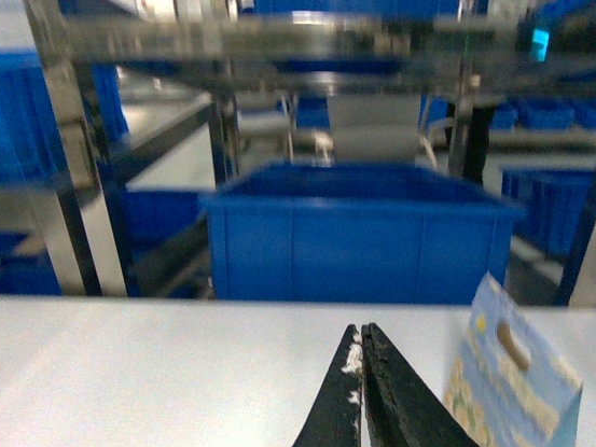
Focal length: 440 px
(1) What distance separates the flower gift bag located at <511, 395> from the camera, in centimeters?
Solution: Roughly 30.7 cm
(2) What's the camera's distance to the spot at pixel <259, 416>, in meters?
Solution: Roughly 0.427 m
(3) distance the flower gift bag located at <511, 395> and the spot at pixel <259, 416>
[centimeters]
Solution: Roughly 24.0 cm
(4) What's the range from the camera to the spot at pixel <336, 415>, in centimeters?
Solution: Roughly 6.9 cm
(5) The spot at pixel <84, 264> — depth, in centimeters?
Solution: Roughly 63.5 cm
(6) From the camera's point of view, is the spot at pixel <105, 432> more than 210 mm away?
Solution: Yep
